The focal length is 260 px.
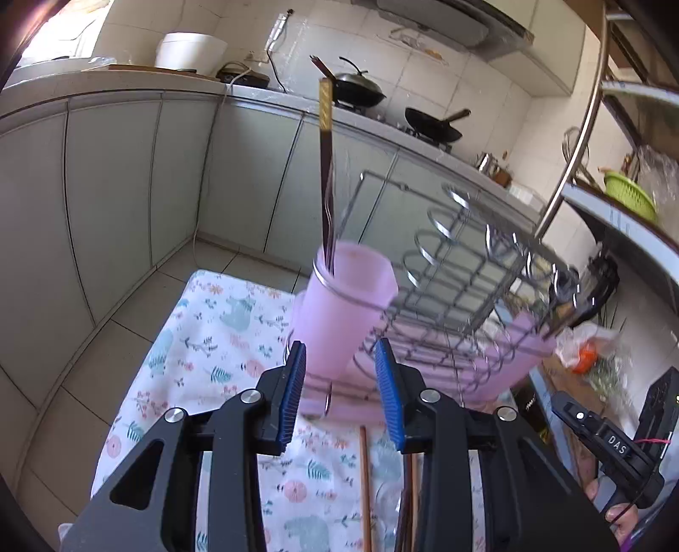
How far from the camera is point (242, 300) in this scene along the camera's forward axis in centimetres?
32.7

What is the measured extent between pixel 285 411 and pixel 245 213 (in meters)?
1.123

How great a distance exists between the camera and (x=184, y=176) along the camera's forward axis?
831 millimetres

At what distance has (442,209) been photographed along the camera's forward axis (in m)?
1.008

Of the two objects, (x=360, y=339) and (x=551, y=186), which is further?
(x=551, y=186)

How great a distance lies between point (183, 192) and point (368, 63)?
1.185 m

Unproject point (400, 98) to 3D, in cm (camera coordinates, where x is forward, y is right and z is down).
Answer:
(119.7, 33.7, -102.6)

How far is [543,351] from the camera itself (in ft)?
0.649

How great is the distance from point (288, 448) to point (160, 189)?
89.9 centimetres

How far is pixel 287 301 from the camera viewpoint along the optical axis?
1.180 ft

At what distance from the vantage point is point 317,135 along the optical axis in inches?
34.66

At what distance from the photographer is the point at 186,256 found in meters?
1.041

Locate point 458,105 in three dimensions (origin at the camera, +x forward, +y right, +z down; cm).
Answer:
(117.3, 68.8, -102.2)

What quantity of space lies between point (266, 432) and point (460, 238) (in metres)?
1.166

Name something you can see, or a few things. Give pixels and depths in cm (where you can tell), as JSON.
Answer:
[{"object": "flowered cloth", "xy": [204, 340], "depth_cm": 25.9}, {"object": "white rice cooker", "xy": [191, 53]}, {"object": "pink cup", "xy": [346, 306], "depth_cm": 16.5}, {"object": "metal dish rack", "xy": [463, 289]}]

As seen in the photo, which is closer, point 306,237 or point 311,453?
point 311,453

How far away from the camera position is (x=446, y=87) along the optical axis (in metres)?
1.119

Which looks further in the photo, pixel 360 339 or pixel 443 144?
pixel 443 144
